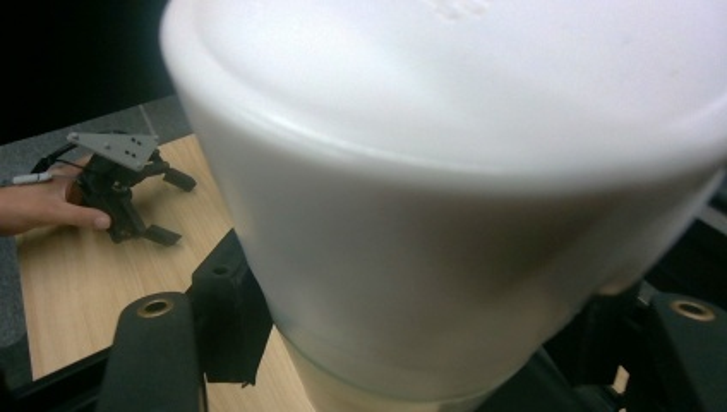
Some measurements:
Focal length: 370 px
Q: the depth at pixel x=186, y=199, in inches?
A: 19 in, roughly.
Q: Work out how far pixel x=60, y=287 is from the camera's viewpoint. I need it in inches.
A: It's about 16 in away.
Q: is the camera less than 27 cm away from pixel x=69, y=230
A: No
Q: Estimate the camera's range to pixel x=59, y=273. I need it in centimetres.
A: Roughly 42 cm.
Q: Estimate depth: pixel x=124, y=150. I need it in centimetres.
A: It's 41 cm away.
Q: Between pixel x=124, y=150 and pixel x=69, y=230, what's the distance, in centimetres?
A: That's roughly 15 cm.
